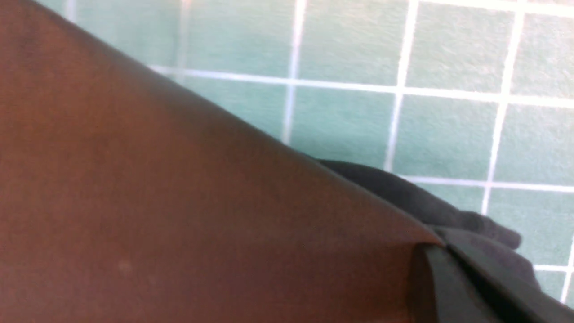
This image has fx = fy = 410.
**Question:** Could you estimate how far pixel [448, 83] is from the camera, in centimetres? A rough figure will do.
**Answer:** 17 cm

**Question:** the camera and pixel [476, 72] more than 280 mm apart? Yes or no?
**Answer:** No

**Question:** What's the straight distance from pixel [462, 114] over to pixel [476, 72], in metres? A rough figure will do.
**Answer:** 0.02 m

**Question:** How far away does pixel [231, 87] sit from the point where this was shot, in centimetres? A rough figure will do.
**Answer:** 17 cm

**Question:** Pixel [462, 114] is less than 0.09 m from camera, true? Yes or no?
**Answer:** No

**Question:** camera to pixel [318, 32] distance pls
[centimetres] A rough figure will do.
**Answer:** 17 cm

